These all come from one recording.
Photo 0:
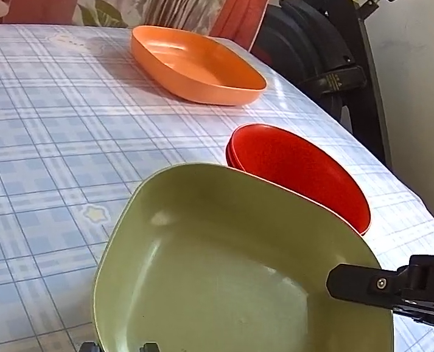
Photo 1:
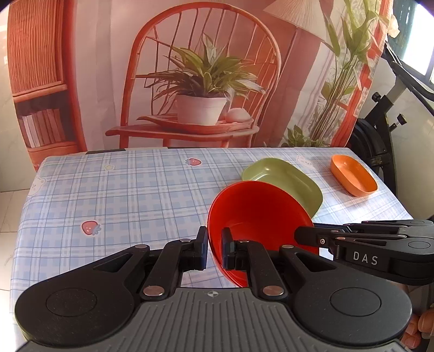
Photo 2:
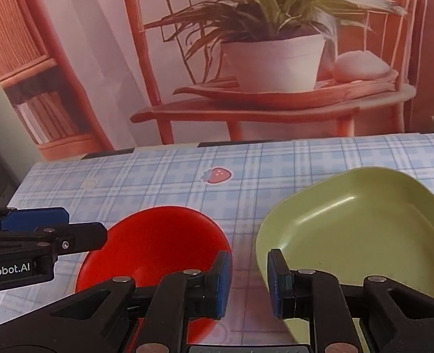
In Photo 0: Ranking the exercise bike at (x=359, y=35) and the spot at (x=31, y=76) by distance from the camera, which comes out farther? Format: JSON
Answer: {"result": "exercise bike at (x=359, y=35)"}
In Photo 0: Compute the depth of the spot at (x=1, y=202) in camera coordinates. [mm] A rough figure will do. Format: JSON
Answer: {"result_mm": 258}
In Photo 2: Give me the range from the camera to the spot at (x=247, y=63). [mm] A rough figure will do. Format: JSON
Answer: {"result_mm": 437}
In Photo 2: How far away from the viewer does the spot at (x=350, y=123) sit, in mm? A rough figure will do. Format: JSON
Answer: {"result_mm": 475}
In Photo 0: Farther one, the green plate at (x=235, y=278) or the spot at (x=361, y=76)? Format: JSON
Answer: {"result": "spot at (x=361, y=76)"}
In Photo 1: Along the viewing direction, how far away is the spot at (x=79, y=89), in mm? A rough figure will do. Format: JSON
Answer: {"result_mm": 398}
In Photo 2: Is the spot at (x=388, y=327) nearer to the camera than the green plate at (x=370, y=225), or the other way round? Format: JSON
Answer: {"result": "spot at (x=388, y=327)"}
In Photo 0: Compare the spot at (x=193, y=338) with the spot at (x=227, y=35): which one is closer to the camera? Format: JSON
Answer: {"result": "spot at (x=193, y=338)"}
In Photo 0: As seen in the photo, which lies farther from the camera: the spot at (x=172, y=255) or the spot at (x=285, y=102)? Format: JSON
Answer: {"result": "spot at (x=285, y=102)"}
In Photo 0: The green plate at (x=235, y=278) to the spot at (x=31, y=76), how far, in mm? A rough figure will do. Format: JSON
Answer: {"result_mm": 292}
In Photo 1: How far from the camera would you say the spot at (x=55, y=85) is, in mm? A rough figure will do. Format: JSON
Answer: {"result_mm": 360}
